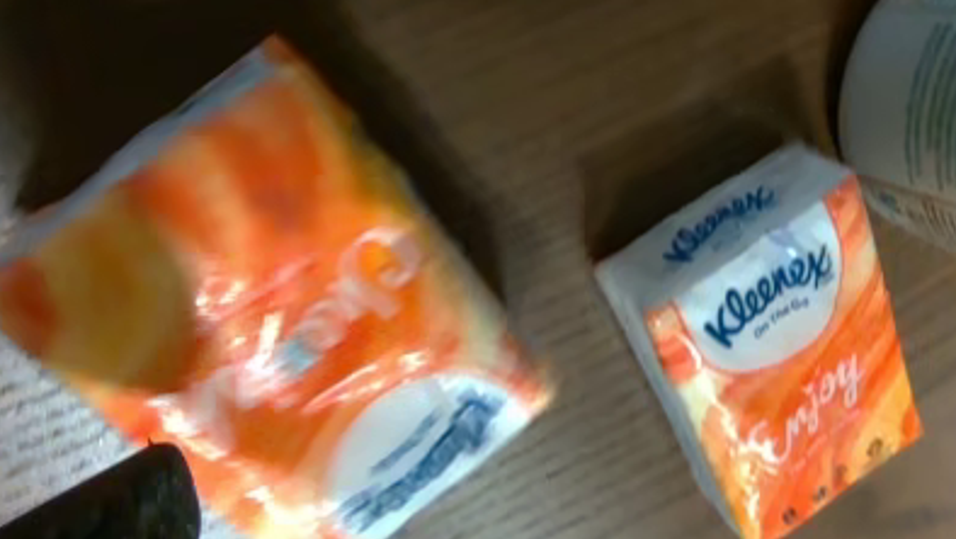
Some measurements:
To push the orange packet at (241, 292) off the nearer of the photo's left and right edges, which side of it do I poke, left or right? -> right
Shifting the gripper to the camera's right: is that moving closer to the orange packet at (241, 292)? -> no
